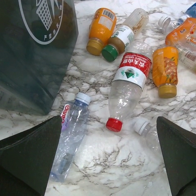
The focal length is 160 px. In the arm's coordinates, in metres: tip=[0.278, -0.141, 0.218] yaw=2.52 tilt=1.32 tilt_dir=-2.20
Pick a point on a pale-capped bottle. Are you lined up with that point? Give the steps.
Pale-capped bottle: pixel (70, 138)
Going straight down, the gripper lands at: (110, 151)
Gap right in the picture ≈ -0.080 m
Gap up in the picture ≈ 0.020 m
Picture right, in the arm's axes = (cos(yaw), sin(yaw)) = (cos(2.52), sin(2.52)) = (-0.813, 0.582)
Picture up, in the arm's axes = (-sin(yaw), cos(yaw)) = (-0.582, -0.813)
Move = gap right × picture right + gap up × picture up = -0.080 × (-0.813, 0.582) + 0.020 × (-0.582, -0.813) = (0.053, -0.063) m
New position = tip + move = (0.278, -0.141) + (0.053, -0.063) = (0.331, -0.204) m
Distance to move = √(0.053² + (-0.063)²) = 0.082 m
Lined up (within 0.02 m)? 0.082 ≥ 0.02, so no
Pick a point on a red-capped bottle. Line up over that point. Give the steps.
Red-capped bottle: pixel (127, 85)
Going straight down, the gripper lands at: (110, 151)
Gap right in the picture ≈ 0.034 m
Gap up in the picture ≈ 0.123 m
Picture right, in the arm's axes = (cos(yaw), sin(yaw)) = (cos(2.52), sin(2.52)) = (-0.813, 0.582)
Picture up, in the arm's axes = (-sin(yaw), cos(yaw)) = (-0.582, -0.813)
Move = gap right × picture right + gap up × picture up = 0.034 × (-0.813, 0.582) + 0.123 × (-0.582, -0.813) = (-0.099, -0.080) m
New position = tip + move = (0.278, -0.141) + (-0.099, -0.080) = (0.179, -0.221) m
Distance to move = √((-0.099)² + (-0.080)²) = 0.127 m
Lined up before moving (within 0.02 m)? 0.127 ≥ 0.02, so no
